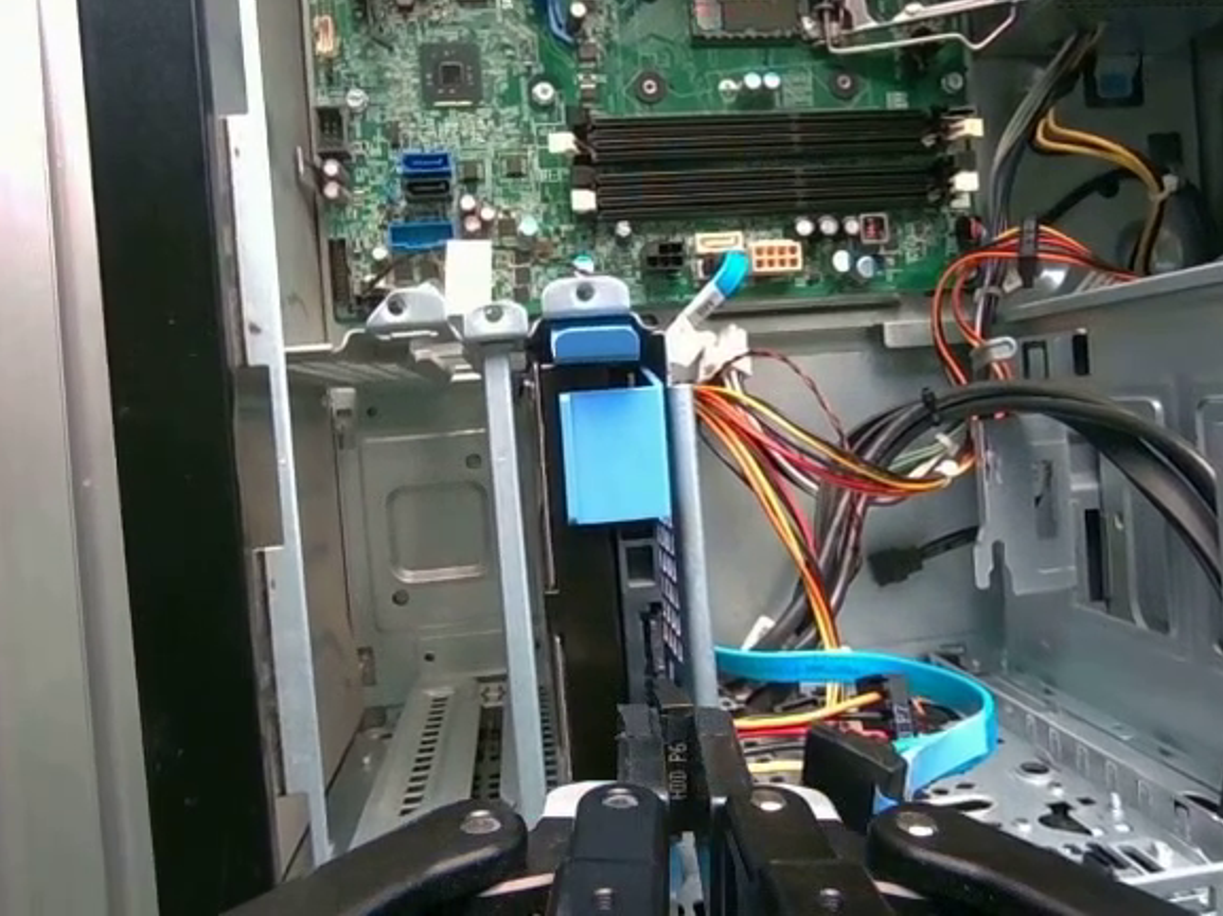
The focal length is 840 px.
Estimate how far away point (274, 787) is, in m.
0.14
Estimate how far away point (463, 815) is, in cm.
10.2
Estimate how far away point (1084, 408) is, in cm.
24.6
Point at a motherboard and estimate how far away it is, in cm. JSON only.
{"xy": [571, 83], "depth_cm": 30.2}
